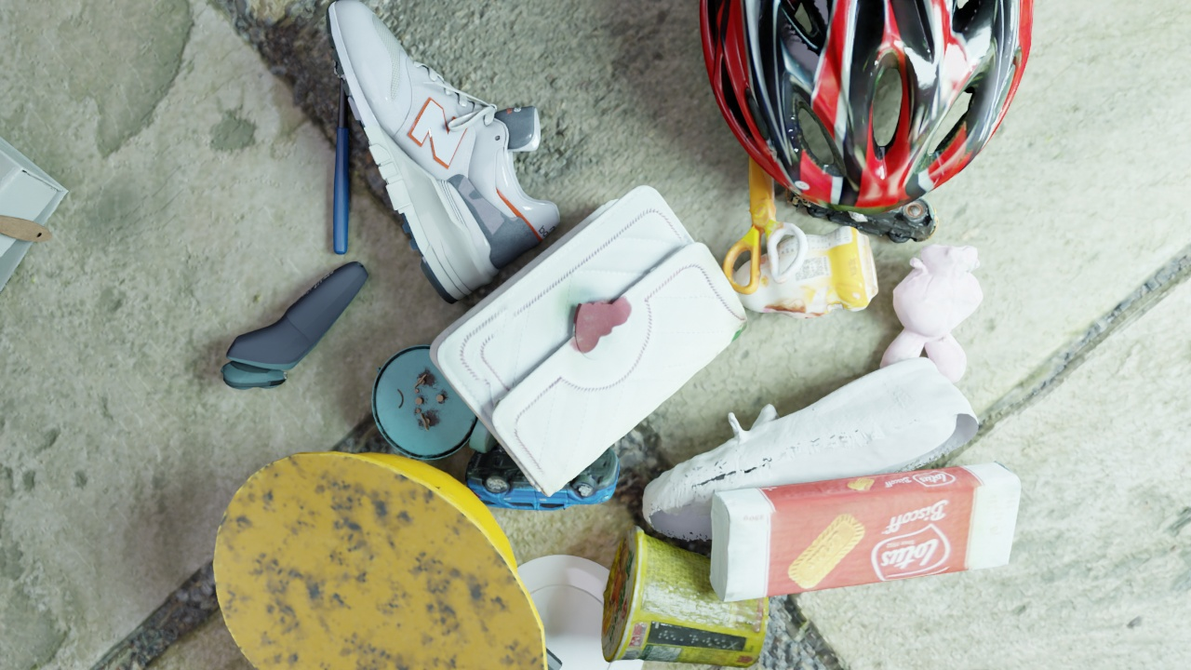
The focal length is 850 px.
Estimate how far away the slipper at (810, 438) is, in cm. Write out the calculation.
Edges: (641, 508), (964, 396)
True size across the line of sight ≈ 25.3 cm
Size in pixels = √((964 − 641)² + (508 − 396)²) = 342 px
Distance = focal length × true size / size in pixels = 850 × 25.3 / 342 = 62.9 cm
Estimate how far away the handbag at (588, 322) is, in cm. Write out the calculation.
Edges: (484, 427), (706, 246)
True size across the line of sight ≈ 20.5 cm
Size in pixels = √((706 − 484)² + (427 − 246)²) = 286 px
Distance = focal length × true size / size in pixels = 850 × 20.5 / 286 = 60.9 cm
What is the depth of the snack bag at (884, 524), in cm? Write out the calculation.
Edges: (712, 546), (1018, 512)
True size across the line of sight ≈ 21.9 cm
Size in pixels = √((1018 − 712)² + (546 − 512)²) = 308 px
Distance = focal length × true size / size in pixels = 850 × 21.9 / 308 = 60.4 cm
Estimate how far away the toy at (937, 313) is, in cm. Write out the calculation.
Edges: (973, 247), (947, 378)
True size across the line of sight ≈ 9.9 cm
Size in pixels = √((973 − 947)² + (378 − 247)²) = 134 px
Distance = focal length × true size / size in pixels = 850 × 9.9 / 134 = 62.8 cm
